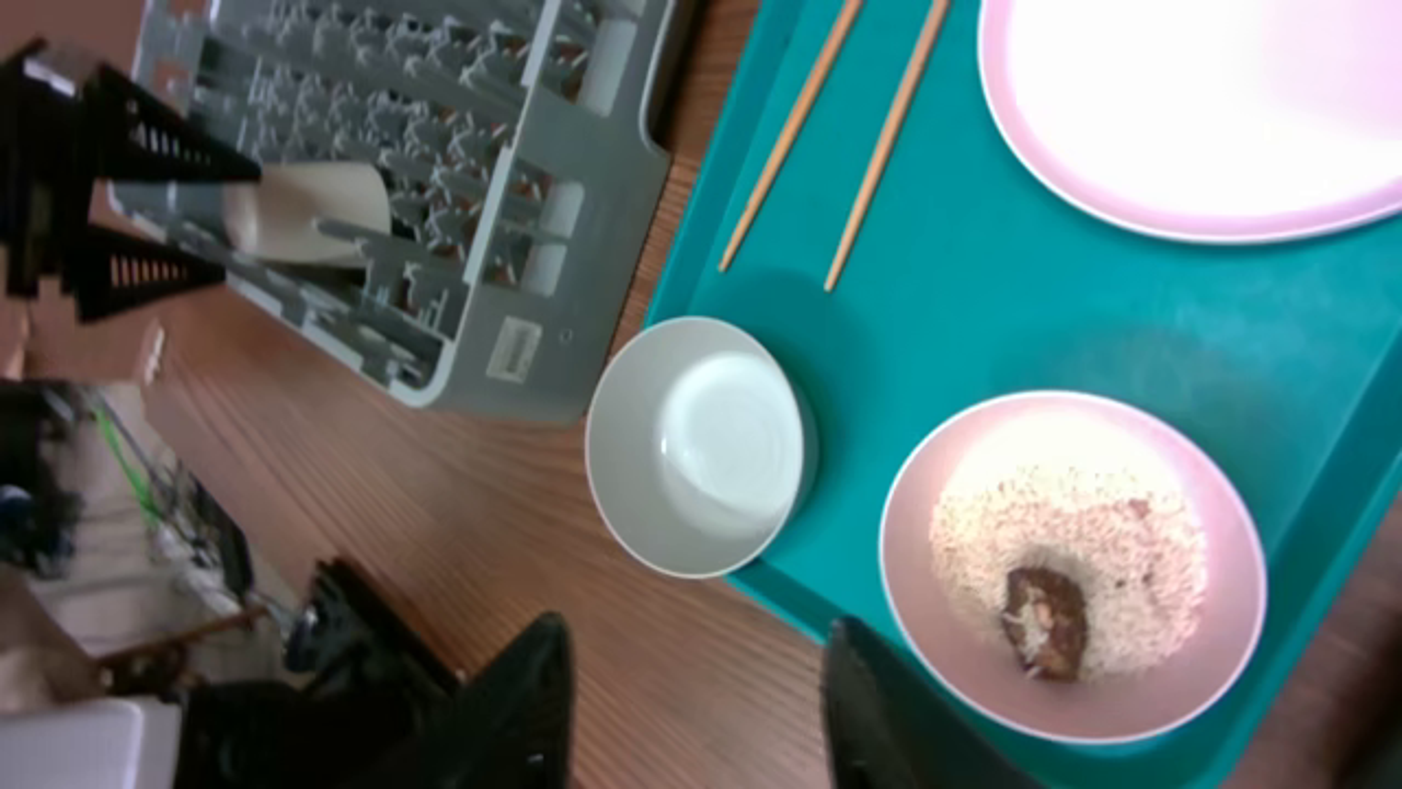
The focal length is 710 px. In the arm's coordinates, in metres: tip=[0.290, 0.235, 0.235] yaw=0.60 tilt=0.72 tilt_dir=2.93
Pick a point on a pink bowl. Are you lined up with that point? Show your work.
Pink bowl: pixel (1127, 709)
Where the gripper would land, going straight down: (986, 512)
Gap right in the image: about 0.048 m
Gap up in the image: about -0.063 m
Image right, in the arm's axes = (cos(yaw), sin(yaw)) = (cos(0.60), sin(0.60)) = (0.825, 0.565)
Image up, in the arm's axes = (-sin(yaw), cos(yaw)) = (-0.565, 0.825)
Move = gap right * image right + gap up * image up = 0.048 * (0.825, 0.565) + (-0.063) * (-0.565, 0.825) = (0.075, -0.025) m
New position = tip + move = (0.290, 0.235) + (0.075, -0.025) = (0.365, 0.210) m
Distance to move = sqrt(0.075^2 + (-0.025)^2) = 0.079 m
Lined up (within 0.02 m)? 0.079 >= 0.02, so no
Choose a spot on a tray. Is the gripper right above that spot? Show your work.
Tray: pixel (1000, 296)
Where the gripper would land, going straight down: (986, 512)
Gap right in the image: about 0.006 m
Gap up in the image: about 0.090 m
Image right, in the arm's axes = (cos(yaw), sin(yaw)) = (cos(0.60), sin(0.60)) = (0.825, 0.565)
Image up, in the arm's axes = (-sin(yaw), cos(yaw)) = (-0.565, 0.825)
Move = gap right * image right + gap up * image up = 0.006 * (0.825, 0.565) + 0.090 * (-0.565, 0.825) = (-0.046, 0.078) m
New position = tip + move = (0.290, 0.235) + (-0.046, 0.078) = (0.244, 0.313) m
Distance to move = sqrt((-0.046)^2 + 0.078^2) = 0.091 m
Lined up (within 0.02 m)? 0.091 >= 0.02, so no
